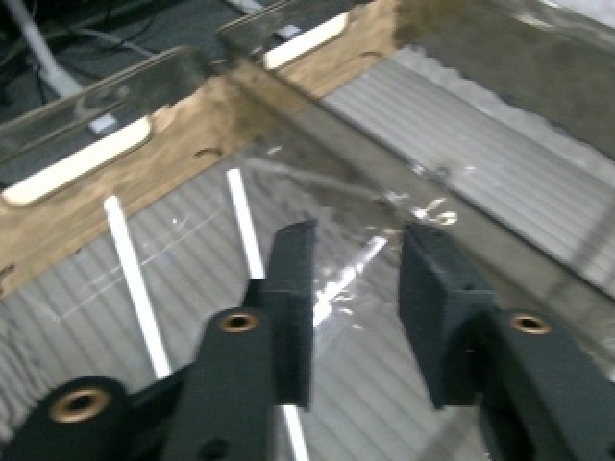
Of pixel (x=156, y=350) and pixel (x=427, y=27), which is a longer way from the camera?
Pixel (x=427, y=27), it's more distant.
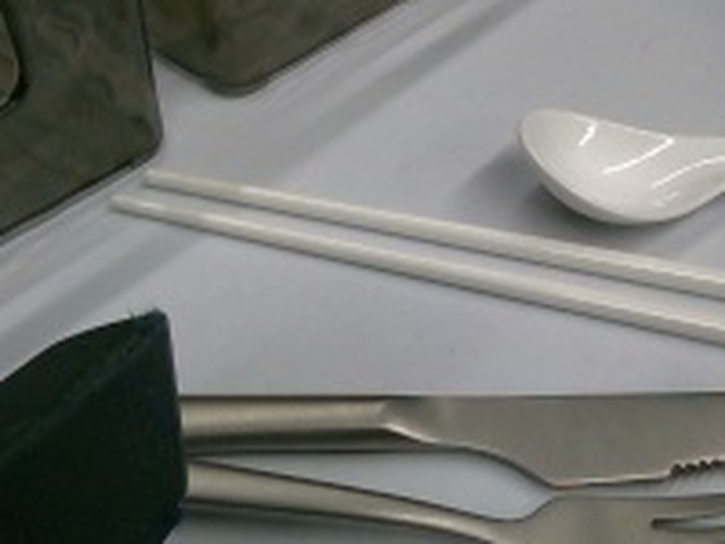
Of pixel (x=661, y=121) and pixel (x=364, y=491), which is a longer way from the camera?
Pixel (x=661, y=121), it's more distant.
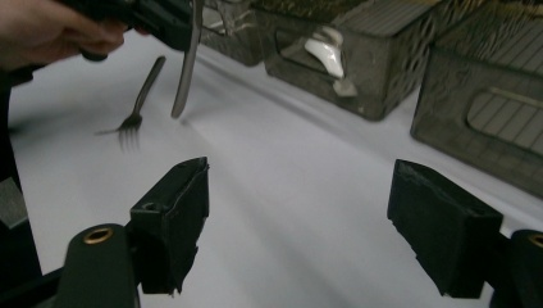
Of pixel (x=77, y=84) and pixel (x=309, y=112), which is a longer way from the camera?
Pixel (x=77, y=84), it's more distant.
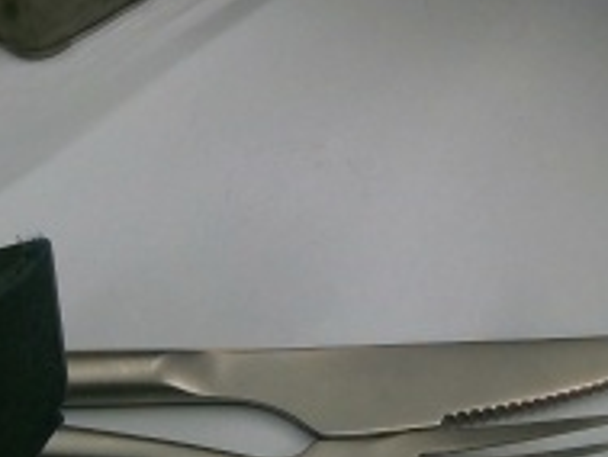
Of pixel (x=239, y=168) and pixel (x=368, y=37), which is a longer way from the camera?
Pixel (x=368, y=37), it's more distant.
